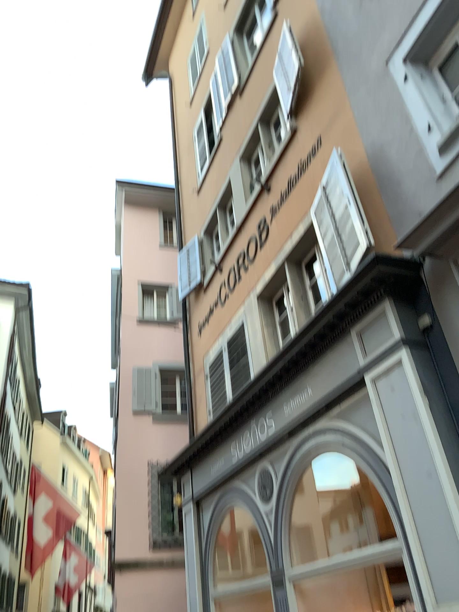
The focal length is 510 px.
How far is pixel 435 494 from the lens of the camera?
3.30 meters

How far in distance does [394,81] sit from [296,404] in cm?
307

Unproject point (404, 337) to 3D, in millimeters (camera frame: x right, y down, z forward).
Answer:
(1317, 280, 3818)

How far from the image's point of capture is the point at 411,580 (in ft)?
11.2

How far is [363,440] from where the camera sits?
4168 millimetres

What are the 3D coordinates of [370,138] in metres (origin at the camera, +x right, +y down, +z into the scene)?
(1.29, -1.46, 4.61)

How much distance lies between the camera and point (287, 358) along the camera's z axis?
4867 mm

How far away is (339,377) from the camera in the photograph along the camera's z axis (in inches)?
175

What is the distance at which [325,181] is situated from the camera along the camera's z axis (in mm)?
4734

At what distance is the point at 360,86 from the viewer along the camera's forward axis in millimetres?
4789

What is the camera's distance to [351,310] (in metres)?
4.24

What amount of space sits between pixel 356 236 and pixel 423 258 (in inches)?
33.0

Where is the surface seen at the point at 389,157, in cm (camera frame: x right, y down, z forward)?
(139, -122, 439)

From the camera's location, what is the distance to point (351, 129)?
4828 mm
